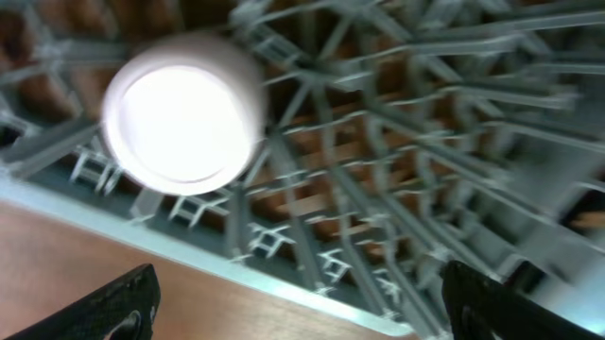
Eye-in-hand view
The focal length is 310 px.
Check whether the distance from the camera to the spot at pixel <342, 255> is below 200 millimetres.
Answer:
No
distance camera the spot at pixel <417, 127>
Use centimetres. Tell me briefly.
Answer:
Seen from the camera, the spot at pixel <417, 127> lies at a depth of 23.5 centimetres.
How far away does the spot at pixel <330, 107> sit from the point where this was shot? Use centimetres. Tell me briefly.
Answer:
The distance between the lens and the spot at pixel <330, 107> is 22.3 centimetres.
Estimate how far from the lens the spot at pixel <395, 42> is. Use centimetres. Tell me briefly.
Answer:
From where the picture was taken, the spot at pixel <395, 42> is about 21.6 centimetres away.
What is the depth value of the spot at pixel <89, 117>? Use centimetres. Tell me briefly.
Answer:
The distance between the lens and the spot at pixel <89, 117> is 18.8 centimetres.
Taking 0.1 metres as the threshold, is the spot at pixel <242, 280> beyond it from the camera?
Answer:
Yes
